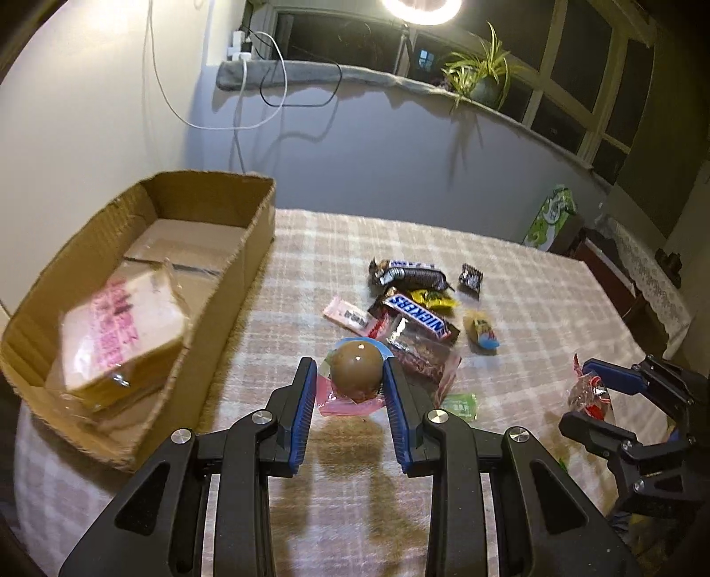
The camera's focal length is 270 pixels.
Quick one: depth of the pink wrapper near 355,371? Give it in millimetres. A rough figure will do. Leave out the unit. 106
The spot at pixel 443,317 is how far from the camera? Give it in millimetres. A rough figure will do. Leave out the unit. 214
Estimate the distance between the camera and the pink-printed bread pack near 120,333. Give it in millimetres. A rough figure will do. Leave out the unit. 106
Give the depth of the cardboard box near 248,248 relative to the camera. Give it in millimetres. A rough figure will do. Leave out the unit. 162
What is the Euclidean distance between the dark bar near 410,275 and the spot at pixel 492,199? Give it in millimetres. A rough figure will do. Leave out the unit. 663
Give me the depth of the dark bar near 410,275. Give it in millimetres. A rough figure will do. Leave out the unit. 211
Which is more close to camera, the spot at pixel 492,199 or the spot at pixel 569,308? spot at pixel 569,308
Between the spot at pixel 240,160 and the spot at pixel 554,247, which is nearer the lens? spot at pixel 240,160
